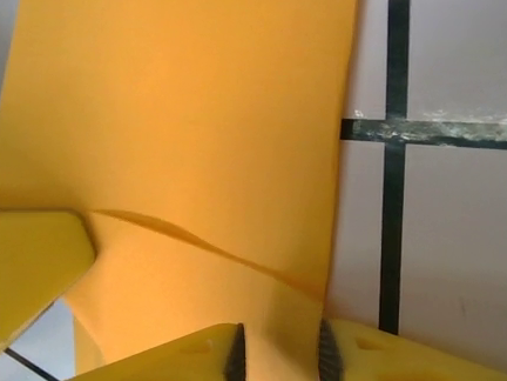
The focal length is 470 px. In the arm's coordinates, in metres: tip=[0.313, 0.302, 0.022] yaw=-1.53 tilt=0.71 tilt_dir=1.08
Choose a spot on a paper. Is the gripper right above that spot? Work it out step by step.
Paper: pixel (180, 65)
Spot straight below the gripper: (305, 330)
Error right in the picture ≈ -0.032 m
Error up in the picture ≈ 0.057 m
Picture right, in the arm's axes = (cos(yaw), sin(yaw)) = (cos(-1.53), sin(-1.53)) = (0.041, -0.999)
Picture up, in the arm's axes = (-sin(yaw), cos(yaw)) = (0.999, 0.041)
Move = error right × picture right + error up × picture up = -0.032 × (0.041, -0.999) + 0.057 × (0.999, 0.041) = (0.056, 0.034) m
Target = tip + move = (0.313, 0.302) + (0.056, 0.034) = (0.369, 0.336) m
Distance to move = √(0.056² + 0.034²) = 0.066 m
Lined up (within 0.02 m)? 0.066 ≥ 0.02, so no
